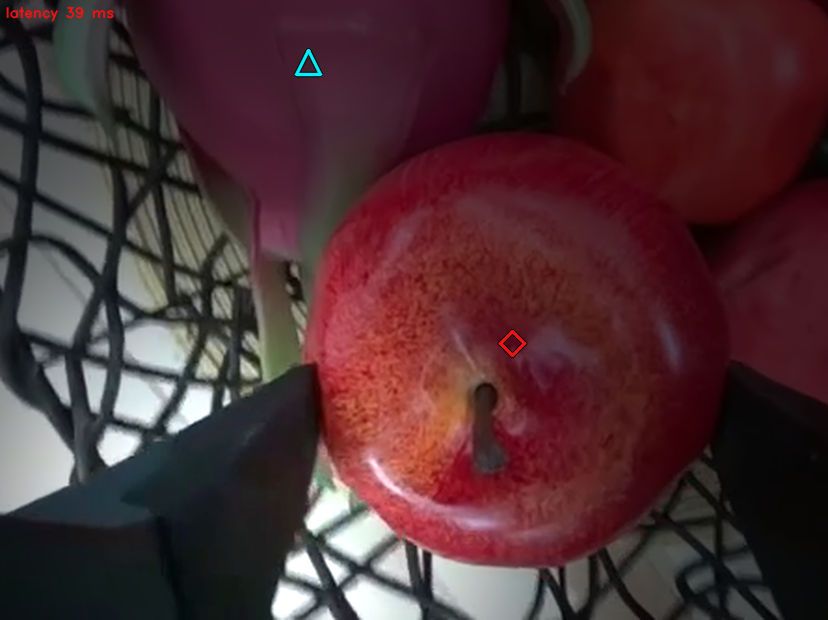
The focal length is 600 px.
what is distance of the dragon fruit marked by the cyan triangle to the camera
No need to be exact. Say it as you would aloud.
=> one hundred eleven millimetres
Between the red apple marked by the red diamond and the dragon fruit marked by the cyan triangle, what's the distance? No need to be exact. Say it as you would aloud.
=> sixty-five millimetres
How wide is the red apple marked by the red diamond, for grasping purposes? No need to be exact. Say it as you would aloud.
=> sixty-eight millimetres
